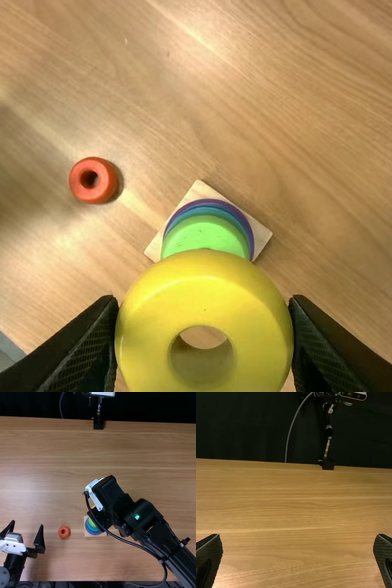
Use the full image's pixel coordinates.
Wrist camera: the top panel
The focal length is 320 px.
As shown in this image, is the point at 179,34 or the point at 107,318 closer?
the point at 107,318

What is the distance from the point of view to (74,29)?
0.31 meters

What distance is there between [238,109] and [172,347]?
254 millimetres

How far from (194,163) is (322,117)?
13.0cm

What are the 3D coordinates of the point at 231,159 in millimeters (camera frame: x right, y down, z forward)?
(34, -35, 303)

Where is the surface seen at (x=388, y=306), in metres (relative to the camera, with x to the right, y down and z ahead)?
(0.183, 0.105, 0.293)

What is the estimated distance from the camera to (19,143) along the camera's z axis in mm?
314

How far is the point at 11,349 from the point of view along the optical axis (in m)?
0.34

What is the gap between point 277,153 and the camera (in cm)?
30.0

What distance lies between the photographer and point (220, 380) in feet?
0.27

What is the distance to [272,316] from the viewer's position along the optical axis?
7.7 cm

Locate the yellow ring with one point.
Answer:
(203,290)

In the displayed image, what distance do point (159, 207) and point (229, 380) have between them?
23.3 centimetres

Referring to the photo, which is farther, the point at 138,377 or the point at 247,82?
the point at 247,82

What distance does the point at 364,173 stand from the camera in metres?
0.29

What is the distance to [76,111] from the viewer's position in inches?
12.25

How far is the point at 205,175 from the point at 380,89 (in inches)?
7.26

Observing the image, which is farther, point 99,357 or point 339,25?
point 339,25
